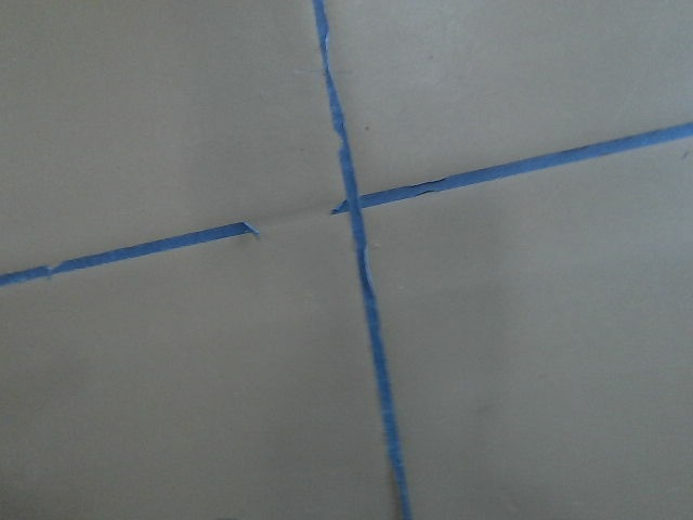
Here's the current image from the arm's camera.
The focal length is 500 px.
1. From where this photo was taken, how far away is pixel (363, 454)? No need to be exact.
0.38 m
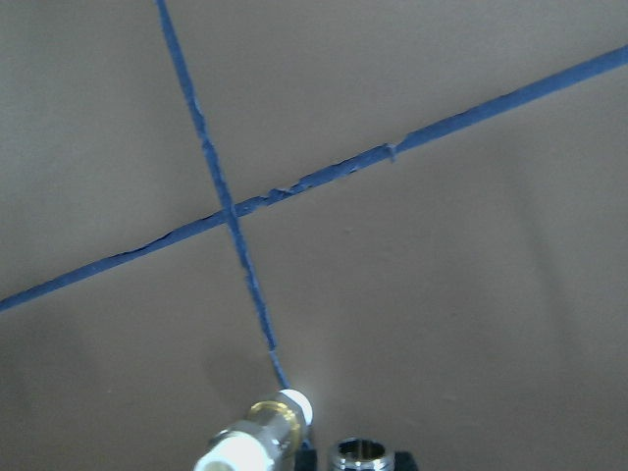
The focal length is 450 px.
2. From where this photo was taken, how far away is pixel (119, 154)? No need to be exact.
0.37 m
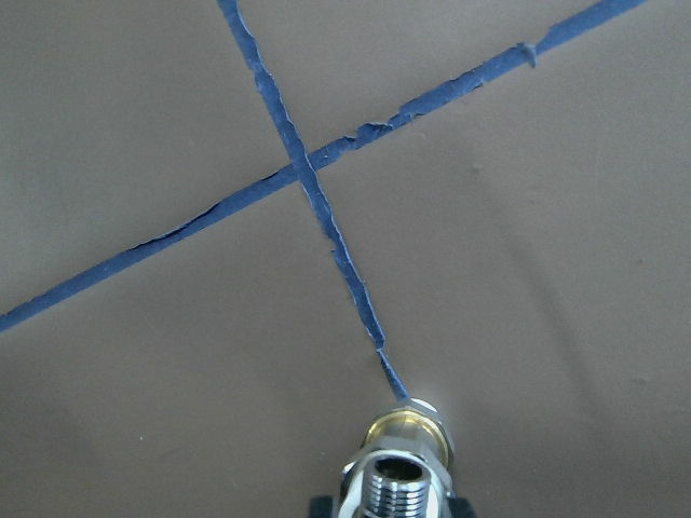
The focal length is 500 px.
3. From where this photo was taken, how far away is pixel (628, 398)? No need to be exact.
0.24 m
